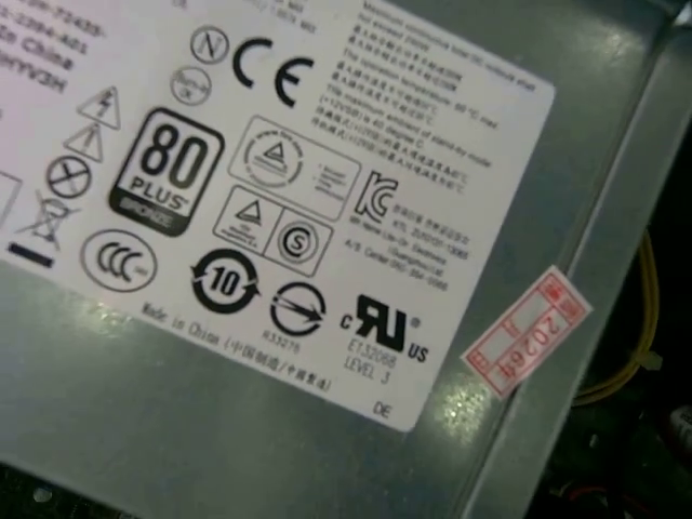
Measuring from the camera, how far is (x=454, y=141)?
48mm

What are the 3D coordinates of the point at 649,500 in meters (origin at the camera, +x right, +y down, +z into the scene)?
(0.145, 0.113, 0.203)

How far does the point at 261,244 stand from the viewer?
0.046 metres

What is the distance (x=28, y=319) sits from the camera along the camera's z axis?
4.4cm

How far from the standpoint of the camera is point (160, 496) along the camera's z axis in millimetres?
45

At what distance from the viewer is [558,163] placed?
0.160 feet

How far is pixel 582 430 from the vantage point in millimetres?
201

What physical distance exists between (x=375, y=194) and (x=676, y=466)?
245mm

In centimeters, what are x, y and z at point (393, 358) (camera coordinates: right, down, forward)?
(0.5, 1.0, 4.7)

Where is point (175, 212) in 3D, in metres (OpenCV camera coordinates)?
(-0.018, -0.006, 0.045)

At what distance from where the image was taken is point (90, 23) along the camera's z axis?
0.147ft

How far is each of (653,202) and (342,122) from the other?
38mm

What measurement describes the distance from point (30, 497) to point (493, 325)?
0.709 ft

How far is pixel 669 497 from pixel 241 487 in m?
0.246

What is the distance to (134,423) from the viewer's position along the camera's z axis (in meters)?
0.045

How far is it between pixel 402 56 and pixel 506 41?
0.48 inches

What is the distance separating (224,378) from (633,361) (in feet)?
0.426

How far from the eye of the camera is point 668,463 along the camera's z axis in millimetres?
204
